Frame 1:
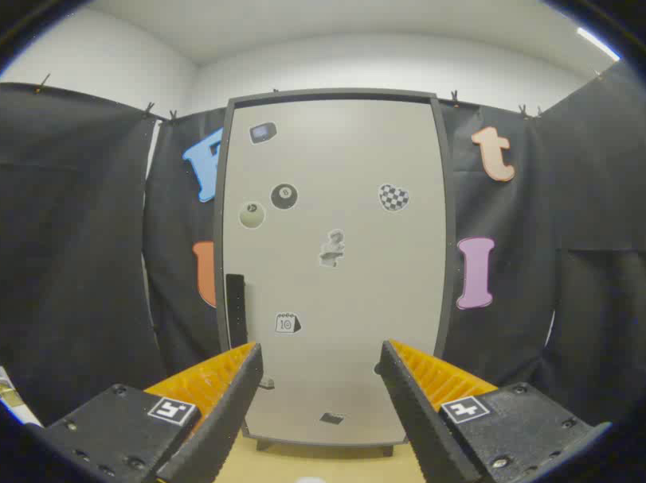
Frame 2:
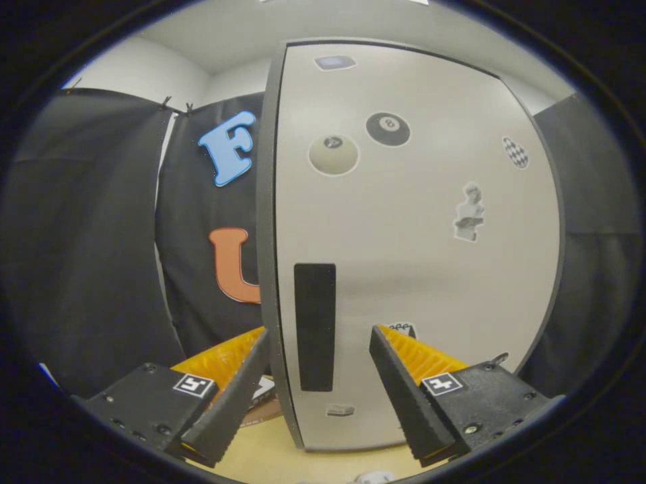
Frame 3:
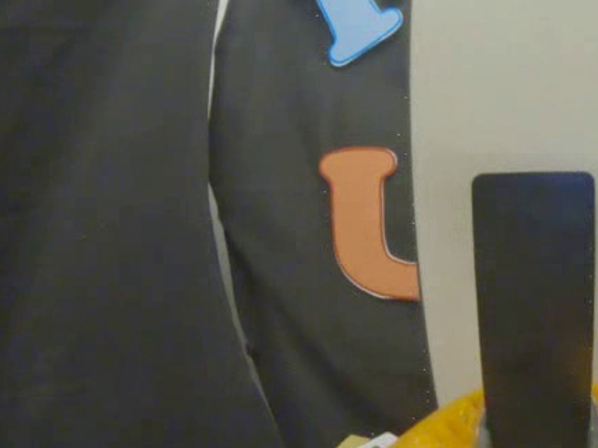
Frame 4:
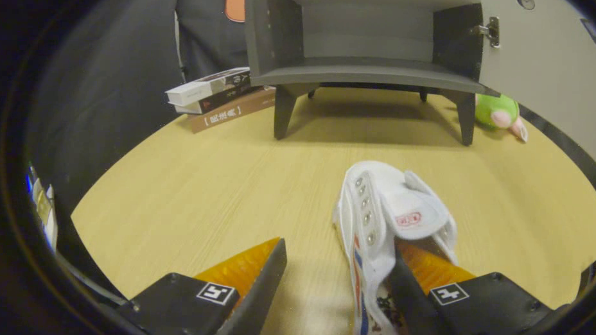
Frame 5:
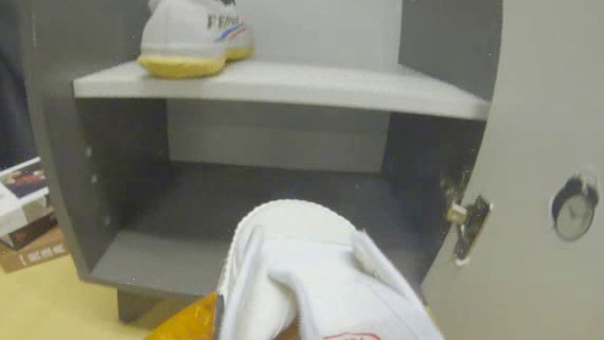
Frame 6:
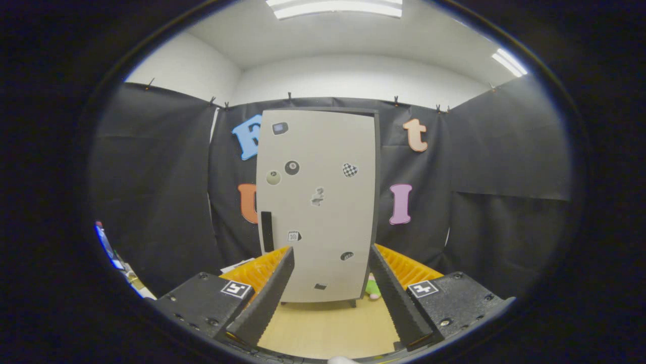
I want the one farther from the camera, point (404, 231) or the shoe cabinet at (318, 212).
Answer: point (404, 231)
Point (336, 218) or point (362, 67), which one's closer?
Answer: point (336, 218)
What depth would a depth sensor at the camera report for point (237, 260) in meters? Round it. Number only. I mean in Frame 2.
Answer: 0.78
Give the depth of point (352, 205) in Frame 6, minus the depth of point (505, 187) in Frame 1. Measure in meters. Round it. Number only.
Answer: -0.42
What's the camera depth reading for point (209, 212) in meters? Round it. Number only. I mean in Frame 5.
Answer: 0.41
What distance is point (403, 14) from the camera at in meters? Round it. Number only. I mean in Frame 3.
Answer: 0.77
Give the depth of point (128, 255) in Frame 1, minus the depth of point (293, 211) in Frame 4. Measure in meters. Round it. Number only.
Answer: 0.73
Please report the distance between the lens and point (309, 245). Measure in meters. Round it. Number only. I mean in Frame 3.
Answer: 0.95
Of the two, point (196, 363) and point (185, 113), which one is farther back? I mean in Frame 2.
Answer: point (185, 113)
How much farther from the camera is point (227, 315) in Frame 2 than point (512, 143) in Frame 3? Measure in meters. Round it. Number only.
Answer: 0.66
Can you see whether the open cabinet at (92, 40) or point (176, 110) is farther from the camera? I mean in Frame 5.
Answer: point (176, 110)
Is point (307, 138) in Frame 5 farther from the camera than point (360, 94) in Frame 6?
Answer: no
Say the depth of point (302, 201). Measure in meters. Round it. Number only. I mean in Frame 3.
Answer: 0.95
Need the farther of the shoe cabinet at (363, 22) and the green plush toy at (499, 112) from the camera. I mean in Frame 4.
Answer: shoe cabinet
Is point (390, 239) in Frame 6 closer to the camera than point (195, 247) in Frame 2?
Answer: no
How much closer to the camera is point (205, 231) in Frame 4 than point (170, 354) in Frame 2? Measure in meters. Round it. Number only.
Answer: 0.52
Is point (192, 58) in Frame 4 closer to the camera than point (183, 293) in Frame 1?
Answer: yes
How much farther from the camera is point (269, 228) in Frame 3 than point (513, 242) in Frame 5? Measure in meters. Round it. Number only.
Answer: 0.80
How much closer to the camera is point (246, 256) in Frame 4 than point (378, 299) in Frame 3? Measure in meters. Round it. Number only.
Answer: 0.73
